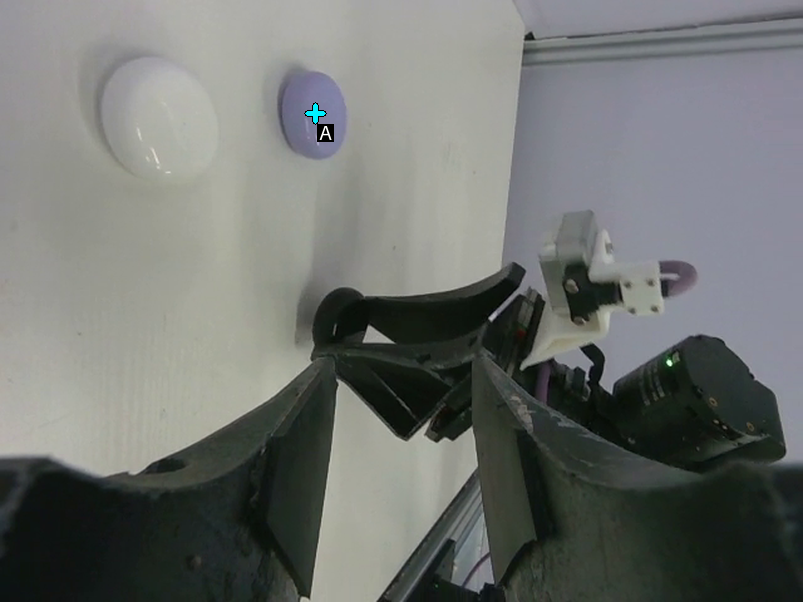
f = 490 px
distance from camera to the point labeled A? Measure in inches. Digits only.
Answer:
10.9
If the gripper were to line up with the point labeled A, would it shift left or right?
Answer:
left
